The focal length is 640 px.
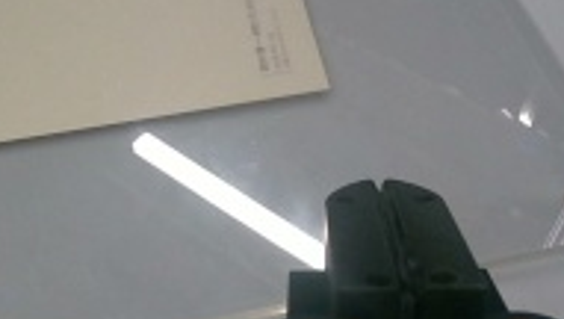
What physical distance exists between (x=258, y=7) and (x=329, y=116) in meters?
0.057

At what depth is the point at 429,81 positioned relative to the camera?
19.9 centimetres

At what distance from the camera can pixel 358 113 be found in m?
0.192

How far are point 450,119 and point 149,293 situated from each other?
9.9 cm

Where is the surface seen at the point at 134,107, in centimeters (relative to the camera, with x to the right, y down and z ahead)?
(-4.4, -1.5, 19.9)

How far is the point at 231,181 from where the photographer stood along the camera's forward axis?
179 mm

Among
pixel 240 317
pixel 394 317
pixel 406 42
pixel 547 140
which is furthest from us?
pixel 406 42

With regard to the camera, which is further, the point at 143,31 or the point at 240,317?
the point at 143,31

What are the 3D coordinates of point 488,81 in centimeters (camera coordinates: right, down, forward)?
(6.5, -2.4, 19.8)

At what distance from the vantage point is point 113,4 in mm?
231

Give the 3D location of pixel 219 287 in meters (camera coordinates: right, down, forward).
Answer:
(-0.015, 0.032, 0.158)

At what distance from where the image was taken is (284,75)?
0.204 metres

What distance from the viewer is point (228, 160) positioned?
184mm

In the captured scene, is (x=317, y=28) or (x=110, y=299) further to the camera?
(x=317, y=28)

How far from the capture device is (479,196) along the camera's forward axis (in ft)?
0.560

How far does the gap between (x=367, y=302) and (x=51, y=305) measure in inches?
4.21

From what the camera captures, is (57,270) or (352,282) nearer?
(352,282)

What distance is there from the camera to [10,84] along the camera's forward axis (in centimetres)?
20.8

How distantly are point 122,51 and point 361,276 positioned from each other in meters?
0.158

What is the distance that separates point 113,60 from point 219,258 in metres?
0.085

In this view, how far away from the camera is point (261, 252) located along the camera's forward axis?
164 mm

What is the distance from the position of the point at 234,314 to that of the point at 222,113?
0.217 feet

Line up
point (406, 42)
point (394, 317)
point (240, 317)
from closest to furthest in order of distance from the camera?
point (394, 317)
point (240, 317)
point (406, 42)
